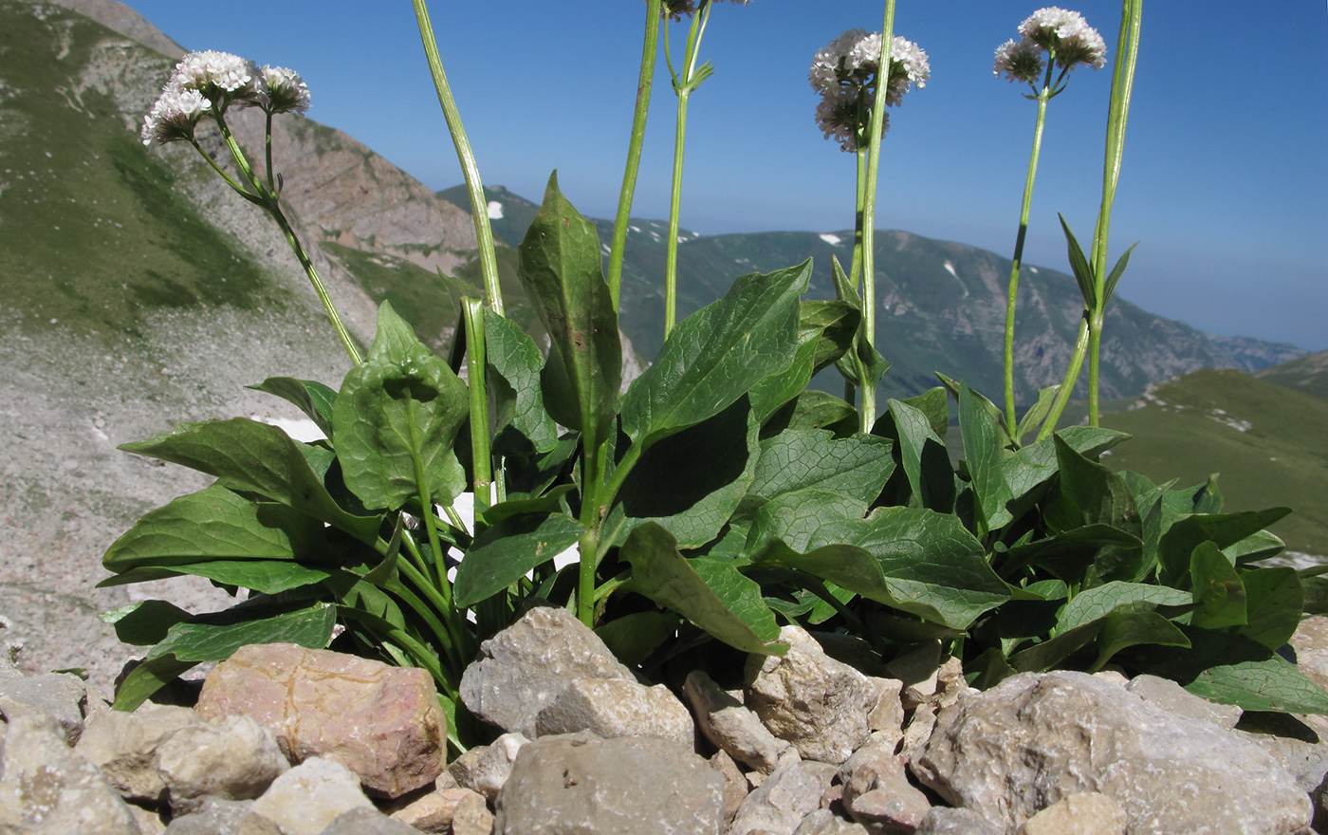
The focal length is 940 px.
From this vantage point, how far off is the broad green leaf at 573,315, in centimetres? Somewhere near 34.1 cm.
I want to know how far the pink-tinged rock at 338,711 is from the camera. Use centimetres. Approximately 35.4 cm.
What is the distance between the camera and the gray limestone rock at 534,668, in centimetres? Close to 36.6 cm.
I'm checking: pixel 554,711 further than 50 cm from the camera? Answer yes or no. No.
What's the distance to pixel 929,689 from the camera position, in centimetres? It's about 40.3 cm away.
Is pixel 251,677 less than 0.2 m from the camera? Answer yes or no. No.
